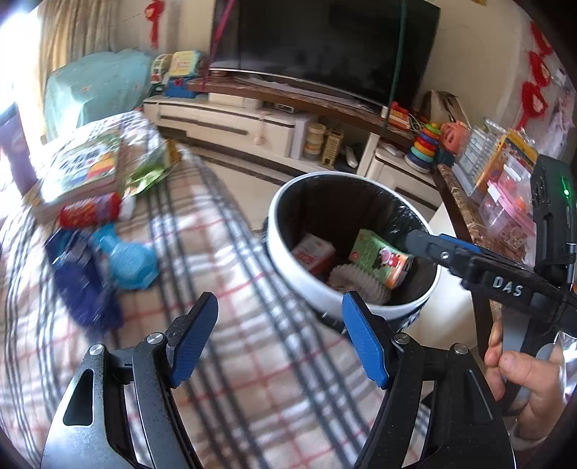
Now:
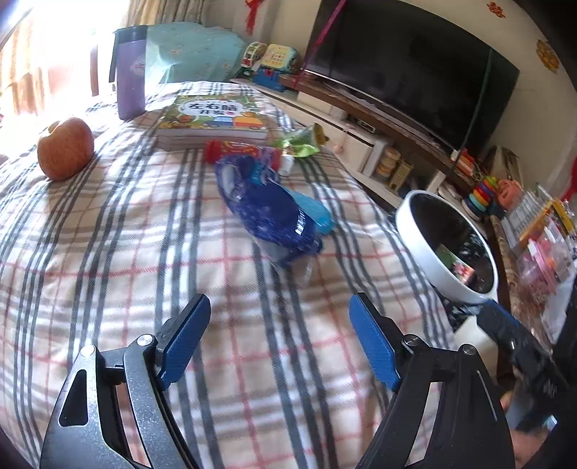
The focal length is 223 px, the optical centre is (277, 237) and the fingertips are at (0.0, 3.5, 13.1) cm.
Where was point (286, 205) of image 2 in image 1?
[78, 283]
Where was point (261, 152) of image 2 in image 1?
[96, 206]
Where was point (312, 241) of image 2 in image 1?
[98, 319]
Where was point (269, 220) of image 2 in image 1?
[68, 303]
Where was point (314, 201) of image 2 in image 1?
[144, 246]
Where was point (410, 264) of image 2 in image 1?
[272, 295]
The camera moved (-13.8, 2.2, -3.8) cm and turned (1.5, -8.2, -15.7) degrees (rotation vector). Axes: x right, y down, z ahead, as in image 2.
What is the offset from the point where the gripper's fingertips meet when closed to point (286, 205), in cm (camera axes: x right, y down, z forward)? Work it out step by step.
Match in image 1: (78, 283)
Lens distortion: too large to triangulate
Estimated depth ≈ 16.4 cm
Right of the camera = (x - centre x) * depth / focal length = (286 - 277) * 16.4 / 223 = 0.7 cm
Down from the camera = (y - centre y) * depth / focal length = (205 - 237) * 16.4 / 223 = -2.4 cm
Offset = (right, down, depth) - fingertips = (0.7, -2.4, 16.4) - (0.0, 3.5, 13.1) = (0.7, -5.9, 3.3) cm
Would the fingertips close on that exact spot? no
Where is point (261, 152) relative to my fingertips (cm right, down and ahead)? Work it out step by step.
Match in image 1: (96, 206)
Lens distortion: too large to triangulate
Estimated depth ≈ 25.4 cm
Right of the camera ≈ -2.0 cm
Down from the camera ≈ -10.2 cm
Offset = (right, down, depth) - fingertips = (-2.0, -10.2, 25.4) - (0.0, 3.5, 13.1) = (-2.0, -13.7, 12.3) cm
Would the fingertips close on that exact spot? no
